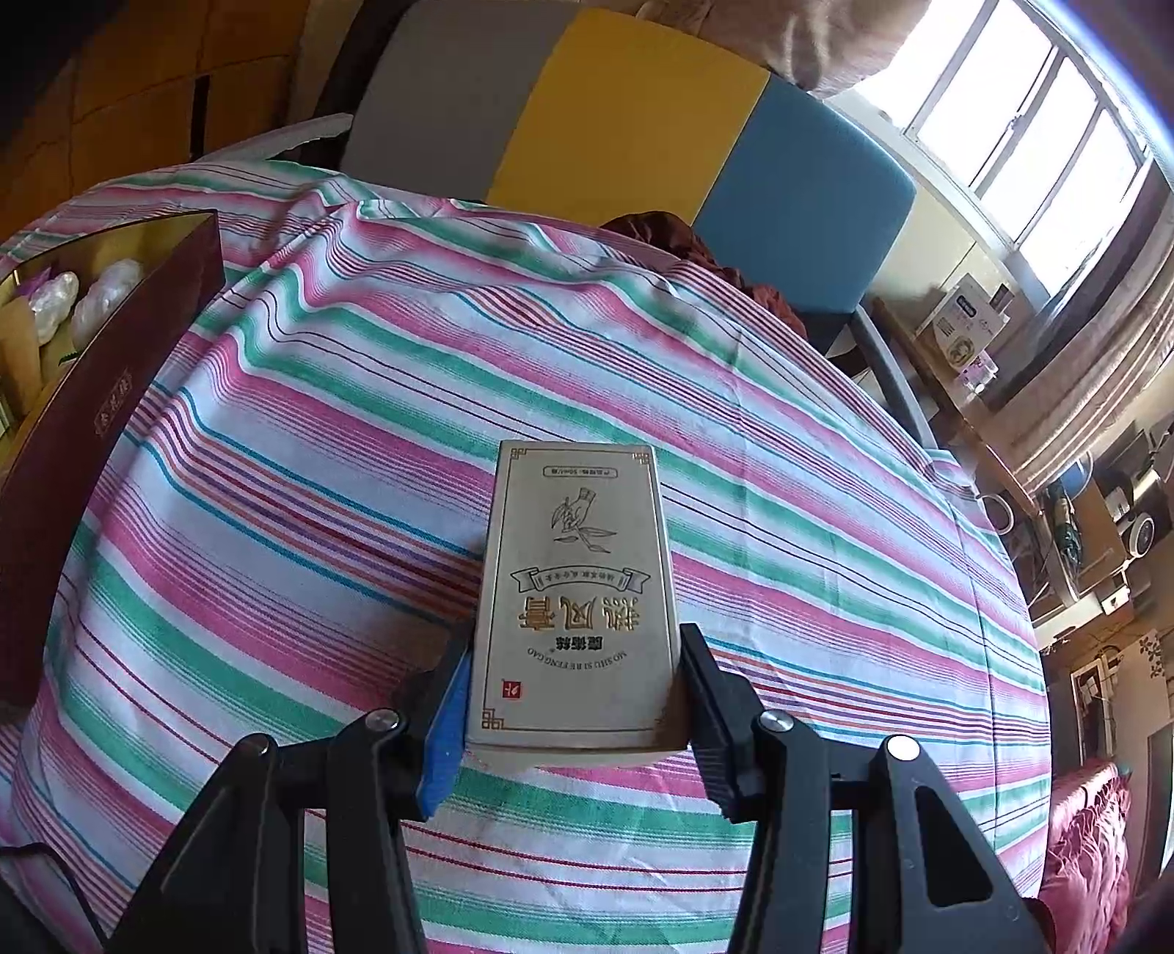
Looking at the beige carton, how wide is it?
Somewhere near 5.2 cm.
Give me the direct distance from the striped cloth located at (808, 514) to the beige carton located at (577, 595).
Straight line: 21.6 cm.
